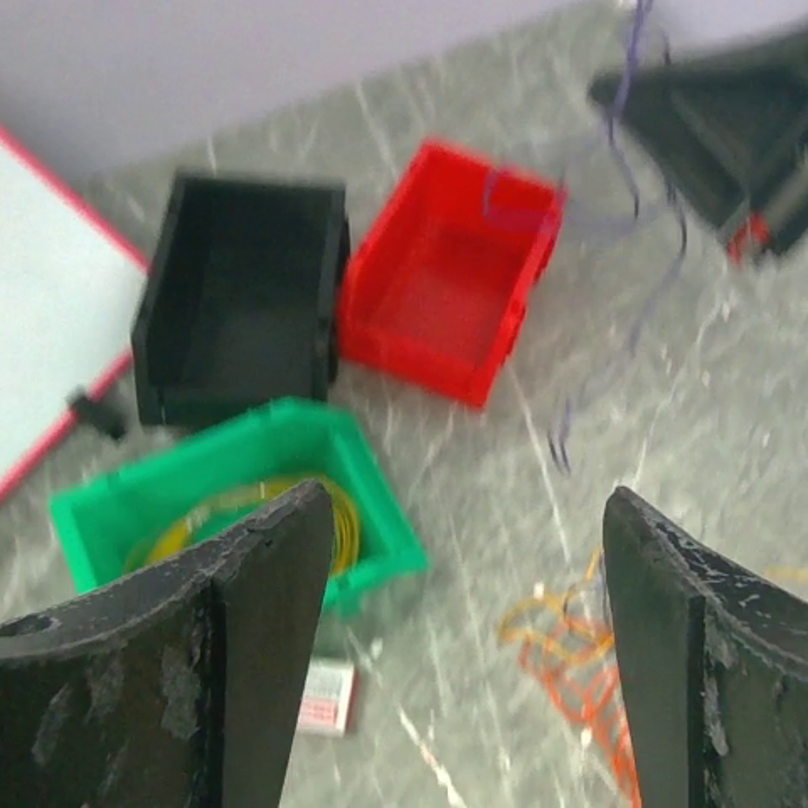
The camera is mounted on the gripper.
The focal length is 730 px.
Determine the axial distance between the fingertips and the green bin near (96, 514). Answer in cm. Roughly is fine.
13 centimetres
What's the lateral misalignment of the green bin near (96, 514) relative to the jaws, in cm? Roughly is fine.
left by 22 centimetres
